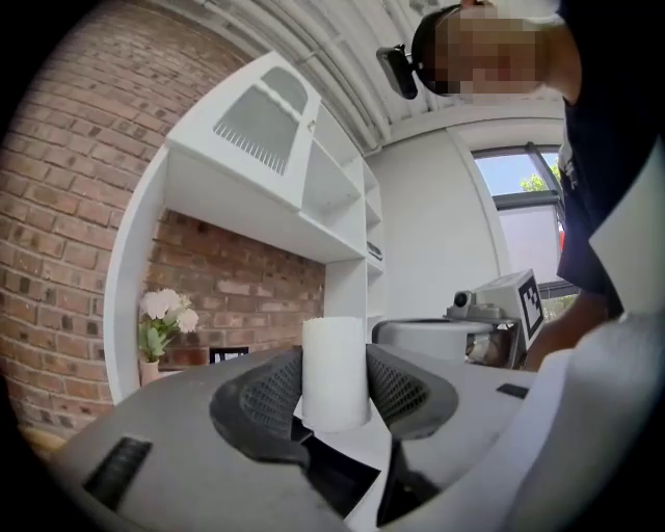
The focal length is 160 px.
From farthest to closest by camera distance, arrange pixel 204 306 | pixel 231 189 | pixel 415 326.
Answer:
pixel 204 306, pixel 231 189, pixel 415 326

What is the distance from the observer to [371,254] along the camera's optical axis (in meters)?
0.824

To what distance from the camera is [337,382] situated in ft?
0.282

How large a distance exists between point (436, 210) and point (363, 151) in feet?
3.236

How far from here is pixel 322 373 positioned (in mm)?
90

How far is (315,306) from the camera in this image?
849 millimetres

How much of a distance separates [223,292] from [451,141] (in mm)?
2137

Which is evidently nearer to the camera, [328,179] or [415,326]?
[415,326]

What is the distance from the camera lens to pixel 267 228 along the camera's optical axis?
1.477 feet

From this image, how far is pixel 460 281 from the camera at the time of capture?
924 mm

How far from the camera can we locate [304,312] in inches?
30.80

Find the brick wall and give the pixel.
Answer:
(63, 209)

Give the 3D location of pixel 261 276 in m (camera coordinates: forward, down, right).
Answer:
(0.607, 0.046, -0.296)

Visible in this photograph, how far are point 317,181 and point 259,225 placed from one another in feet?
1.300

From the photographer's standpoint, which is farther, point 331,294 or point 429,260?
point 429,260

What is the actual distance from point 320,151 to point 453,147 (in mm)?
1519

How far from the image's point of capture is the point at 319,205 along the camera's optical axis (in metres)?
0.856

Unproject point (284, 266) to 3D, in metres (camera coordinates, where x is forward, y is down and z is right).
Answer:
(0.706, 0.004, -0.229)
